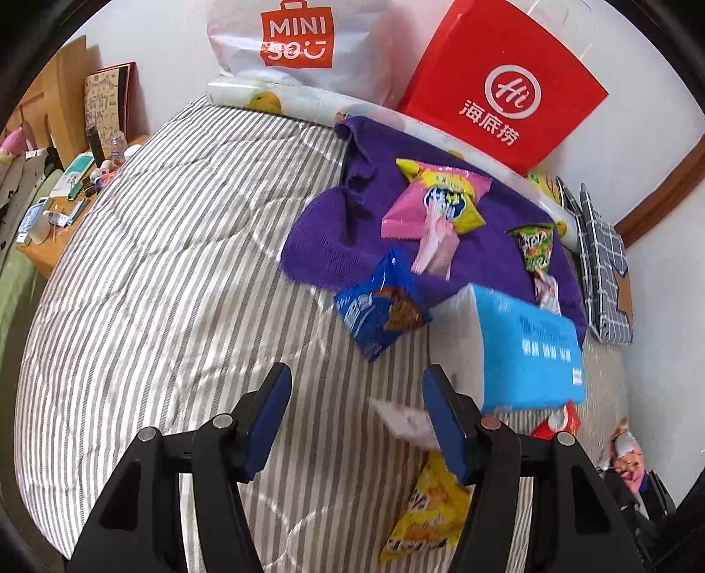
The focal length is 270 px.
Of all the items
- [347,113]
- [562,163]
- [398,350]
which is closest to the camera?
[398,350]

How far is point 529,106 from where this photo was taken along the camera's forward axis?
24.8cm

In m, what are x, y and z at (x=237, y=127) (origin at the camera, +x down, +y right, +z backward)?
(-0.201, -0.141, -0.246)

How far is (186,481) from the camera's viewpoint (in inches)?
4.38

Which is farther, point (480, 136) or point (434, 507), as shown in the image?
point (480, 136)

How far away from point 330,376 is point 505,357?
0.116m

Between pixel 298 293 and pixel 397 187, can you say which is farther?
pixel 397 187

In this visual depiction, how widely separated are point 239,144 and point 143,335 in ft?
0.701

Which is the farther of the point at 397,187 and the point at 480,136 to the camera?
the point at 480,136

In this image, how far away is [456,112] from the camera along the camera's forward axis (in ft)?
0.968

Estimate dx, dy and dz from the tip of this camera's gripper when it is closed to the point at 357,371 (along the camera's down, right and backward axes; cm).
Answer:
(1.4, 0.0, -5.1)

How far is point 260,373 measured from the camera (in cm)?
15.9

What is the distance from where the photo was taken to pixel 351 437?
0.524 ft

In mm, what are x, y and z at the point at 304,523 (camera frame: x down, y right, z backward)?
(139, -33, -124)

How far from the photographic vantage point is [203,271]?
0.172 meters

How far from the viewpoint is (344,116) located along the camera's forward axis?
26.8cm

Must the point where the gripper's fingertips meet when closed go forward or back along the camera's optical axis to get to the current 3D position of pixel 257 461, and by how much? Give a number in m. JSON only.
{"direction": "back", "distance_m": 0.063}

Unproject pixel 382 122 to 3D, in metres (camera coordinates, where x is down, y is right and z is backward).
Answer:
(-0.210, 0.029, -0.271)

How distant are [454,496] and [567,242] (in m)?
0.491

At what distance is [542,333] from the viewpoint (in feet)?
0.580

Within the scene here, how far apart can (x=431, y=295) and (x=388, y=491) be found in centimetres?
14.6

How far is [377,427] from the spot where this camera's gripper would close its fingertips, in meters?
0.065

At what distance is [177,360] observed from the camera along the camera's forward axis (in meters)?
0.142

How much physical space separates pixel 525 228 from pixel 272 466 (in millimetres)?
367

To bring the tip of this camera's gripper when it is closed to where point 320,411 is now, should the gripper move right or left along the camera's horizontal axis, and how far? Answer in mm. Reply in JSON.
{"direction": "left", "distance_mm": 24}

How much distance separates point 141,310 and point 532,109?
1.615 feet

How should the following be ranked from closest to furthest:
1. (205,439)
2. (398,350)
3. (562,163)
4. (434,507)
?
(205,439)
(434,507)
(398,350)
(562,163)
